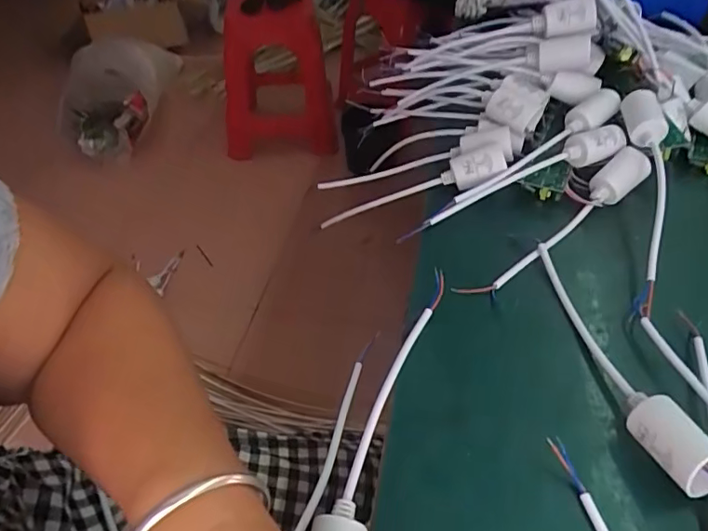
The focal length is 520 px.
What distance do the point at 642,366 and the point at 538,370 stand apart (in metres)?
0.072

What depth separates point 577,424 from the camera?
292mm

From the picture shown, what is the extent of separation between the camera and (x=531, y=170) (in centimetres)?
43.2

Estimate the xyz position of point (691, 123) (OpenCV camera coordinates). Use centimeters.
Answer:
(29.9, -12.6, 46.0)

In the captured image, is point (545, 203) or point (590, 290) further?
point (545, 203)

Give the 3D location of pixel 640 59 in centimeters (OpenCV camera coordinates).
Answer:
(24.6, -17.6, 44.6)

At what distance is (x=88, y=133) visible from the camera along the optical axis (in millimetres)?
1864

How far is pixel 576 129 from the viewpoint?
17.84 inches

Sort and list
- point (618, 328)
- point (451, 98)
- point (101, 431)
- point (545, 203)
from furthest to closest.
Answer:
point (451, 98), point (545, 203), point (618, 328), point (101, 431)

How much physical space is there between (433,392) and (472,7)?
0.633m

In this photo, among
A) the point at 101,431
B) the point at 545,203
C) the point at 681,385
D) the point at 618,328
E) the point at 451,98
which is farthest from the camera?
the point at 451,98

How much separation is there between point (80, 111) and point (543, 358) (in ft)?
6.655

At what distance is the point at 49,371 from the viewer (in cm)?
26.7

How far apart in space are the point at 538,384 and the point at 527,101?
269 mm

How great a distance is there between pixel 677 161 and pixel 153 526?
19.05 inches

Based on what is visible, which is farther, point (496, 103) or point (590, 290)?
point (496, 103)

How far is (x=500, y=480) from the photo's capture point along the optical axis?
27.3 centimetres

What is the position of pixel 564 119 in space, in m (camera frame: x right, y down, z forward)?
(0.187, -0.130, 0.463)

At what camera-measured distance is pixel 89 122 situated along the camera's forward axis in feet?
6.277

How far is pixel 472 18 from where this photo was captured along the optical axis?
2.434ft

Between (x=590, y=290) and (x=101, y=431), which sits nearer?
(x=101, y=431)

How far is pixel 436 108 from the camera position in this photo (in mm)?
573

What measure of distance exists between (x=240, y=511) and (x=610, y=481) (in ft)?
0.639
